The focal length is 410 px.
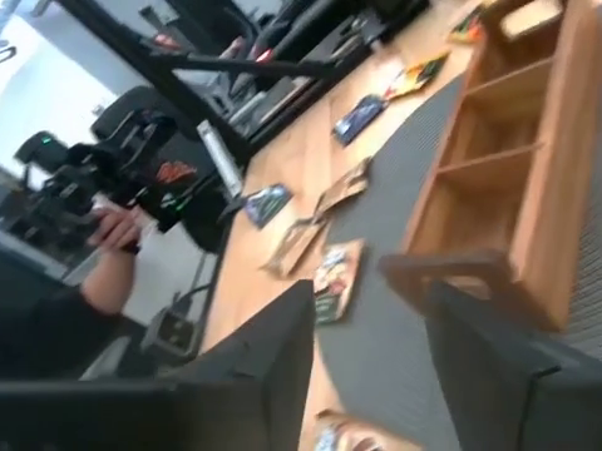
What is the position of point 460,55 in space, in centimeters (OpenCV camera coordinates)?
(17.7, -18.7, 43.4)

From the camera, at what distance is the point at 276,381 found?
0.062m

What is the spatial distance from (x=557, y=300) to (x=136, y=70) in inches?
27.81

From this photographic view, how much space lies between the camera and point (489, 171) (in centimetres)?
22.8

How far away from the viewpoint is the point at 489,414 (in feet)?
0.227

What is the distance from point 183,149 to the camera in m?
1.757

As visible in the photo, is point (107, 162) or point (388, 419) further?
point (107, 162)

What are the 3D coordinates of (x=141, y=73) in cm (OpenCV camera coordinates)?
(-26.1, -25.2, 69.7)

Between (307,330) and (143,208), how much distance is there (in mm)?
862

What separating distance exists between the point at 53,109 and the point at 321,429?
4825 mm

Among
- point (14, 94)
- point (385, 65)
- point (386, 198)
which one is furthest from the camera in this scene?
point (14, 94)

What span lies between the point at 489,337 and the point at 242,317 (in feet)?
1.243

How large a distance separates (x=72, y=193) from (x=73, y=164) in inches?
3.72

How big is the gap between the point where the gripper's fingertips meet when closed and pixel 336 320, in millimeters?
213

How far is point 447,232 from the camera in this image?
0.250 metres

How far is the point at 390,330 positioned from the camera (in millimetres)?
267

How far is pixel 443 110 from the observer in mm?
386

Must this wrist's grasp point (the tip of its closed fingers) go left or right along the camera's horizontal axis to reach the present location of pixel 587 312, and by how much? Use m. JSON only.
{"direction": "right", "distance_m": 0.116}

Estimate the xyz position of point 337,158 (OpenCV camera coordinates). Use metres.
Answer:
(0.047, -0.083, 0.502)

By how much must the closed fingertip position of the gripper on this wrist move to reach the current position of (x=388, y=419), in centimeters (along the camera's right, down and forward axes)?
(3.0, 9.1, 11.9)

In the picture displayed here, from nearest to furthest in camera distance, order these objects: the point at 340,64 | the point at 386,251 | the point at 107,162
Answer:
the point at 386,251, the point at 340,64, the point at 107,162

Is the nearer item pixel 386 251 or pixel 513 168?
pixel 513 168

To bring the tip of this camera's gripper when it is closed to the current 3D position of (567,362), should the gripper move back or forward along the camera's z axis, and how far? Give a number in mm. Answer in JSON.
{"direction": "back", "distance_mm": 47}

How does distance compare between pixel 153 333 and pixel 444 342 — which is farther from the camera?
pixel 153 333

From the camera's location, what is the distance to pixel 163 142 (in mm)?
1023

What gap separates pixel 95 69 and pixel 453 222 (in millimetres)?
5085

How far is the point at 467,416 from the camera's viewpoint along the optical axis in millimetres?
78
